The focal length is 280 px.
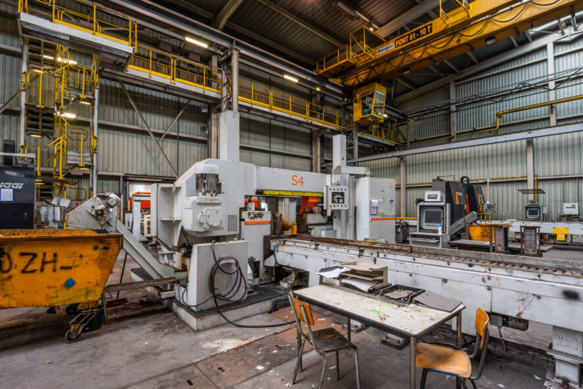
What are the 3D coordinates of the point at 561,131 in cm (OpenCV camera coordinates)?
(747, -173, 782)

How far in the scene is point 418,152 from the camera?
10.6 metres

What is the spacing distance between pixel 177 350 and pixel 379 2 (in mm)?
10774

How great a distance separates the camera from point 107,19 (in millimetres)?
8922

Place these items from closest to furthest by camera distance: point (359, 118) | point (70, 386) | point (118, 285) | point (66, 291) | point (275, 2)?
point (70, 386) < point (66, 291) < point (118, 285) < point (275, 2) < point (359, 118)

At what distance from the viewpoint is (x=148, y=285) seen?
3.44m

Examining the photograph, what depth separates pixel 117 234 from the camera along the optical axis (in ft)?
9.66

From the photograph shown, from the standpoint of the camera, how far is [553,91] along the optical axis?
34.4 feet

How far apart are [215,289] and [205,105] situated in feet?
27.7

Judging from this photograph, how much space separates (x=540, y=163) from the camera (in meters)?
10.5

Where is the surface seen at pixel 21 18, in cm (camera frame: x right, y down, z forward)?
(-518, -336, 563)

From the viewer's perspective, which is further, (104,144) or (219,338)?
(104,144)

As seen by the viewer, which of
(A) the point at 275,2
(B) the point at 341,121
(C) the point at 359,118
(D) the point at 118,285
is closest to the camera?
(D) the point at 118,285

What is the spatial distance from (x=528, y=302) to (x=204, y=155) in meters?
10.0

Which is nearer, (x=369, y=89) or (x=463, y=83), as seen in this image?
(x=369, y=89)

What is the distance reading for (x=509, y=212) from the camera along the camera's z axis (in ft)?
36.1

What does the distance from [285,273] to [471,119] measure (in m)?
12.1

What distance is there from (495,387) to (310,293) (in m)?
1.57

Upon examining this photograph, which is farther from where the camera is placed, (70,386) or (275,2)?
(275,2)

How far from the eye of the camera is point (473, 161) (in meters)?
11.9

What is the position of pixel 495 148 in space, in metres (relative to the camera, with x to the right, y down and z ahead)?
(8.20, -1.85, 11.36)

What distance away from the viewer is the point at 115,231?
3.49 m

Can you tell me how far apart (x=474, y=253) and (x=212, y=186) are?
10.1ft
